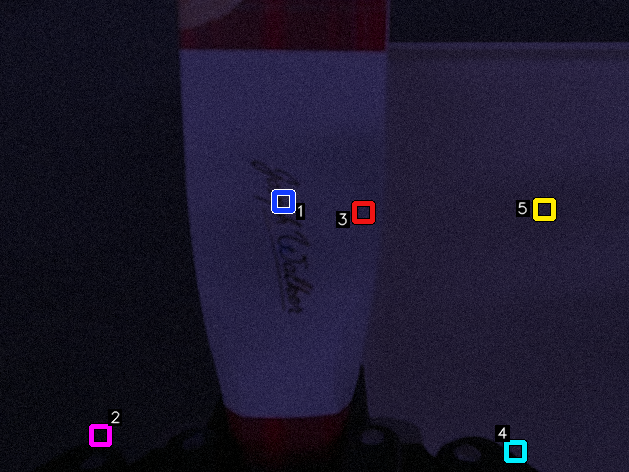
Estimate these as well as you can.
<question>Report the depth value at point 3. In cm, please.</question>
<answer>~11.6 cm</answer>
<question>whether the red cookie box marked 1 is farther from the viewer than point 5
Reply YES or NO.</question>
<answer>NO</answer>
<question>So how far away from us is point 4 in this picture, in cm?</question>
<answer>~28.9 cm</answer>
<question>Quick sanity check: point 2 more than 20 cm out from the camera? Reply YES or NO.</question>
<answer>YES</answer>
